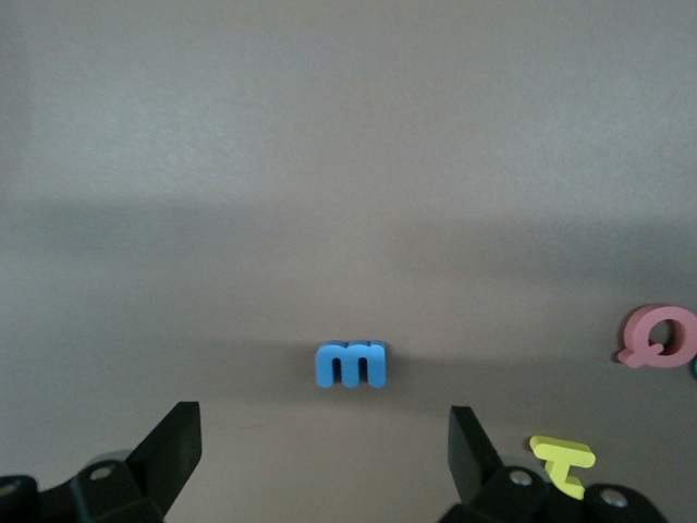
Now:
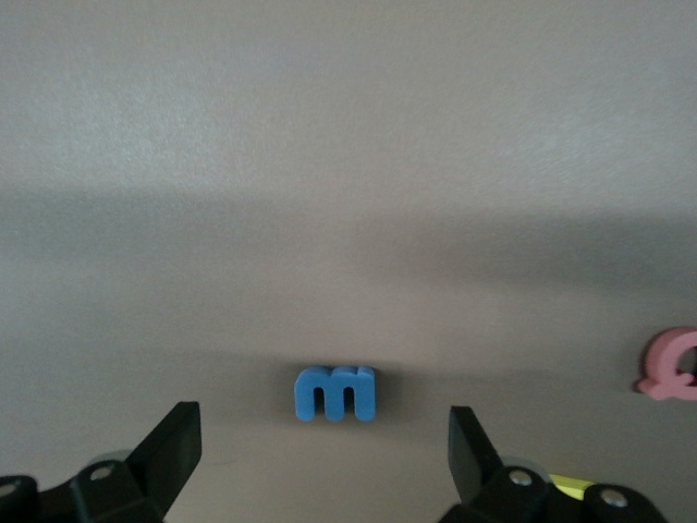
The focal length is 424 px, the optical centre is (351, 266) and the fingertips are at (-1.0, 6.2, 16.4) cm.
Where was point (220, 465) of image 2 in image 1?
[249, 429]
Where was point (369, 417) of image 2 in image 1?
[381, 384]
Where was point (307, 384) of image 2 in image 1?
[326, 355]
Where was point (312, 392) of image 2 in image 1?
[330, 362]
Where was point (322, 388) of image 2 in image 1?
[339, 358]
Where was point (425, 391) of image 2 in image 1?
[430, 363]
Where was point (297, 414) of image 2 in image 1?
[318, 382]
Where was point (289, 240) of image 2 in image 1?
[309, 231]
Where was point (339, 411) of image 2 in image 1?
[354, 378]
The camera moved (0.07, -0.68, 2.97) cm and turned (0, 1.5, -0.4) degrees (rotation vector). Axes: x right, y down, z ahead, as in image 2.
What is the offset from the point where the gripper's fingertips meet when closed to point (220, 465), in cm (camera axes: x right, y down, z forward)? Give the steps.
Match in image 1: (249, 429)
Lens distortion: small
Corrected for the turn = (249, 429) rotated by (0, -1.5, 0.4) degrees = (236, 429)
Disparity in y = 429 - 465 = -36 px
Pixels from centre = 429 - 266 = 163 px
Depth = (focal length * move down - pixels from centre * move ahead) / disparity = (424 * (-0.68) - 163 * 2.97) / (-36) = (-288.32 - 484.11) / (-36) = -772.43 / (-36) = 21.5 cm
Right of the camera ~ -6.7 cm
Down from the camera ~ 10.2 cm
From the fingertips = (right, down, depth) - fingertips = (-6.7, 10.2, 21.5) - (-1.0, 6.2, 16.4) = (-5.7, 4.0, 5.1) cm
Between the fingers? no
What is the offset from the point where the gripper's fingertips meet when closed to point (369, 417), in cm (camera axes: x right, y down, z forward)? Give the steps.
Match in image 1: (381, 384)
Lens distortion: small
Corrected for the turn = (381, 384) rotated by (0, -1.5, 0.4) degrees = (369, 384)
Disparity in y = 384 - 417 = -33 px
Pixels from centre = 384 - 266 = 118 px
Depth = (focal length * move down - pixels from centre * move ahead) / disparity = (424 * (-0.68) - 118 * 2.97) / (-33) = (-288.32 - 350.46) / (-33) = -638.78 / (-33) = 19.4 cm
Right of the camera = (x - centre x) * depth / focal length = (369 - 351) * 19.4 / 424 = 0.8 cm
Down from the camera = (y - centre y) * depth / focal length = (417 - 266) * 19.4 / 424 = 6.9 cm
From the fingertips = (right, down, depth) - fingertips = (0.8, 6.9, 19.4) - (-1.0, 6.2, 16.4) = (1.8, 0.7, 3.0) cm
Between the fingers? no
